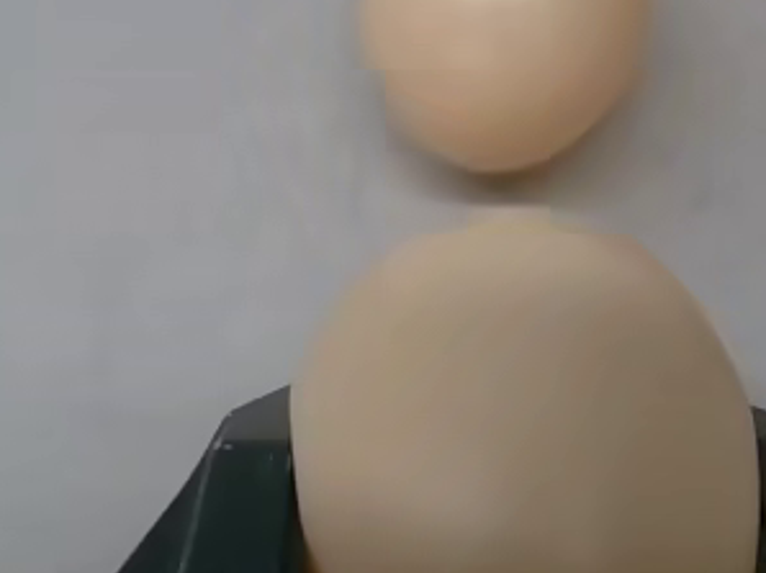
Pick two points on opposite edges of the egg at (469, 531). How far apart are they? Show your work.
Real size ≈ 3.1 cm
Edges: (307, 544), (756, 510)
Size in the image = √((756 - 307)² + (544 - 510)²) = 450 px
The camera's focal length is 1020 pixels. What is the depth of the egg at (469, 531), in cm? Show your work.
Depth = focal length · real size / size in the image = 1020 · 3.1 / 450 = 7.0 cm
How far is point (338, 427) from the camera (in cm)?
7.1
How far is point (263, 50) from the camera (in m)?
0.149
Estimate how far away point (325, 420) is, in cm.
7.2
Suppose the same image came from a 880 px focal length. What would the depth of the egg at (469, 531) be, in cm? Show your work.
Depth = focal length · real size / size in the image = 880 · 3.1 / 450 = 6.1 cm
